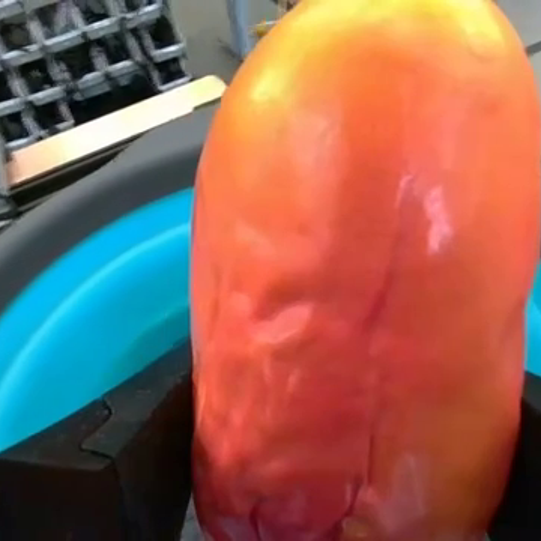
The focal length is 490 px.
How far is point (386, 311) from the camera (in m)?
0.06
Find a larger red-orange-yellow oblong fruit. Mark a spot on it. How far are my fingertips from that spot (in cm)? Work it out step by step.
Where the fingertips would meet: pixel (317, 356), depth ≈ 10.9 cm
Larger red-orange-yellow oblong fruit: pixel (367, 232), depth ≈ 6.2 cm
Ahead = object depth − fingertip depth = 6.2 − 10.9 = -4.7 cm
Right of the fingertips ≈ 0.2 cm
Down from the fingertips ≈ -2.4 cm
Straight-line distance = √(ahead² + right² + down²) = √((-4.7)² + 0.2² + (-2.4)²) = 5.3 cm
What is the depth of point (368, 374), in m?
0.06
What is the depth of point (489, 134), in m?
0.06
